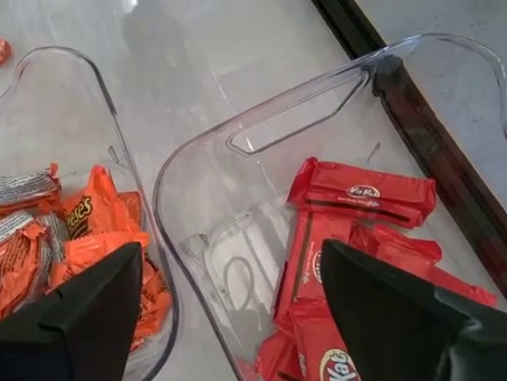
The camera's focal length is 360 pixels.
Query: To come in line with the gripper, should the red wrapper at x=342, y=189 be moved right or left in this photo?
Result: Left.
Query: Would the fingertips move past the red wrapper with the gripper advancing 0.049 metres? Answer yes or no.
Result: No.
